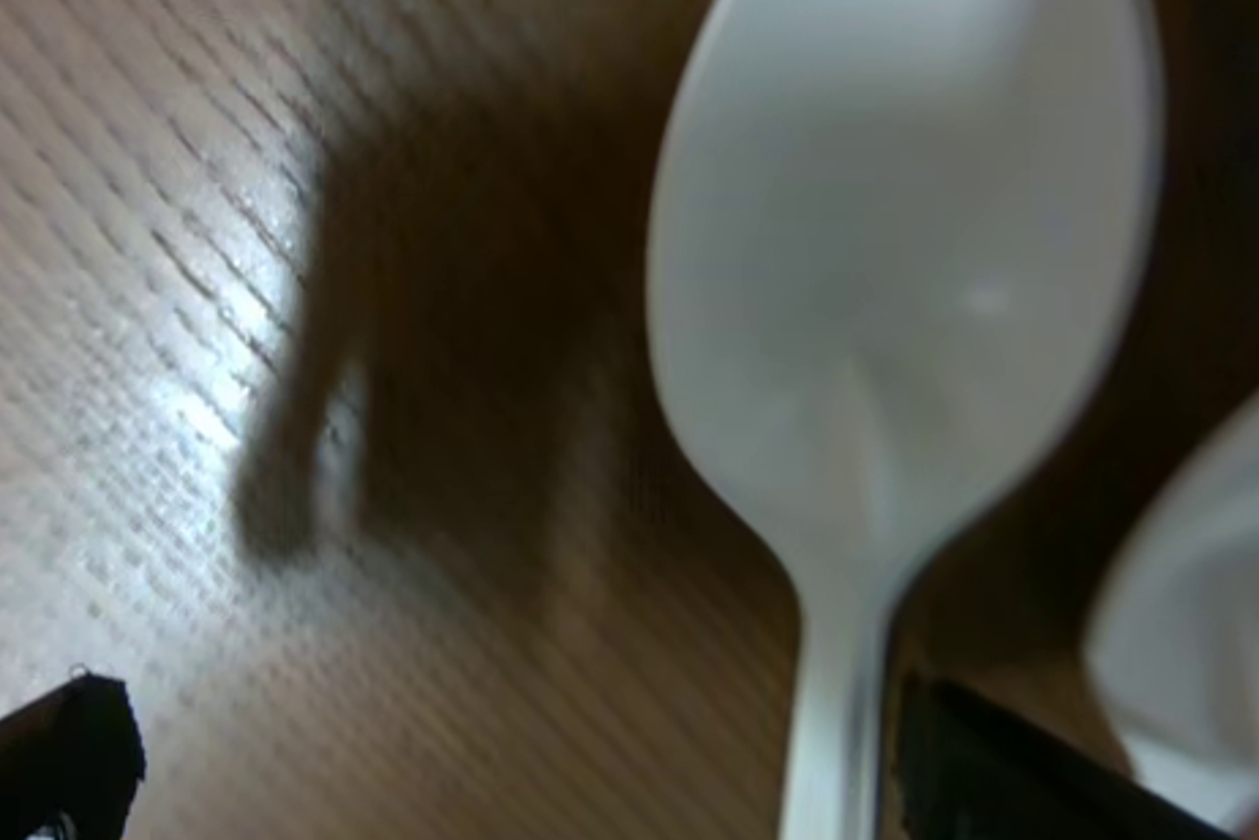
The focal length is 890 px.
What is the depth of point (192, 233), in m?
0.09
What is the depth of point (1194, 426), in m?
0.08
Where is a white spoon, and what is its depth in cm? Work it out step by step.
Pixel: (900, 208)
Edges: (669, 411), (1072, 411)
Span in pixels = 1072 − 669 = 403 px
True span ≈ 3.7 cm
Depth = focal length × true span ÷ span in pixels = 890 × 3.7 ÷ 403 = 8.2 cm
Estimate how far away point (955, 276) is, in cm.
8.0
